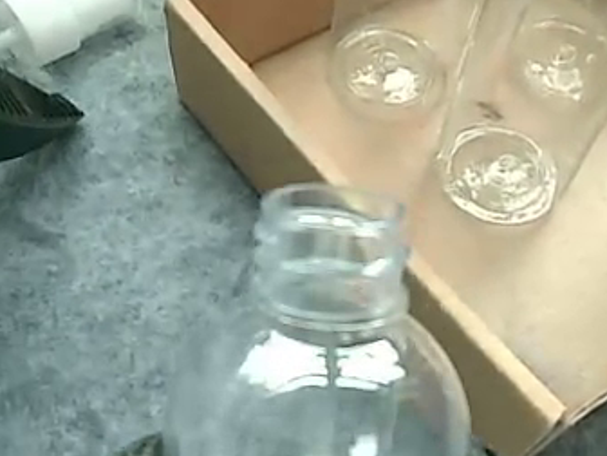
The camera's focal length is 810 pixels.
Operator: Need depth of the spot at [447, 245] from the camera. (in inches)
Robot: The spot at [447, 245] sits about 9 in away.
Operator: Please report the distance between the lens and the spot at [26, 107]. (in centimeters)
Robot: About 22 cm from the camera.
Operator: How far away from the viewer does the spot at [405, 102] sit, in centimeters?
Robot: 27 cm, roughly.
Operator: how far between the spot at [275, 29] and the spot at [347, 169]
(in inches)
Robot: I get 2 in.
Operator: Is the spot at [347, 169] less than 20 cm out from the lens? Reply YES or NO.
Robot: NO
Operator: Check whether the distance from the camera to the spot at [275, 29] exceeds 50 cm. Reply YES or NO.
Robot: NO
